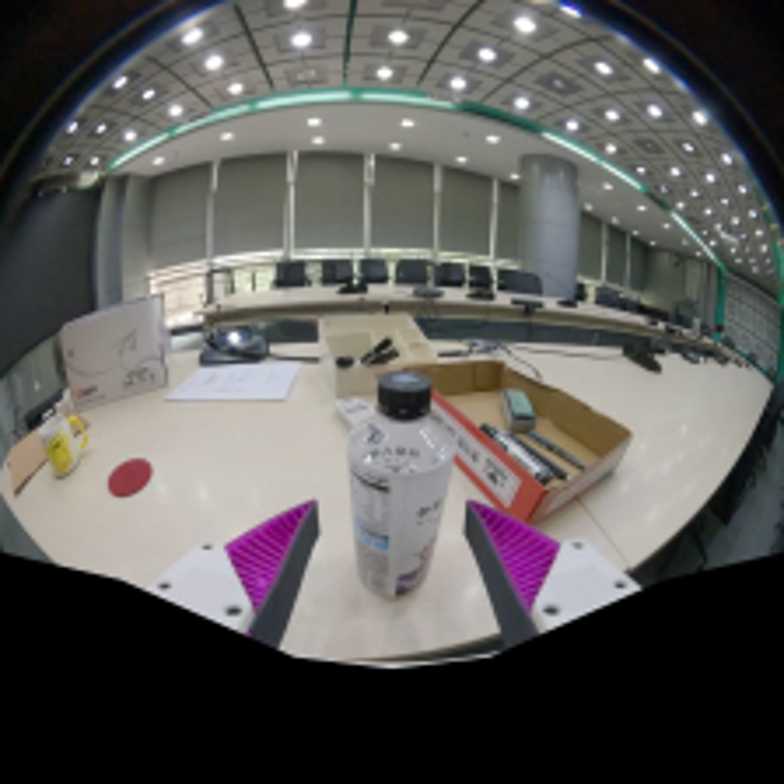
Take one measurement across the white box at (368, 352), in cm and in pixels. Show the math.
Actual size ~ 22.9 cm
Edges: (322, 358), (430, 346)
Apparent size = sqrt((430 - 322)**2 + (358 - 346)**2) = 109 px
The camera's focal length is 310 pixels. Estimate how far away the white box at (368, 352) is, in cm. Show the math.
Distance = focal length * actual size / apparent size = 310 * 22.9 / 109 = 65.1 cm
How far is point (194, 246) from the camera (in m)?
3.853
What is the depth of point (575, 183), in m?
3.289
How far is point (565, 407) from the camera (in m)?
0.474
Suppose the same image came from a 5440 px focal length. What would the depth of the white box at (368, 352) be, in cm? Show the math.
Distance = focal length * actual size / apparent size = 5440 * 22.9 / 109 = 1142.9 cm
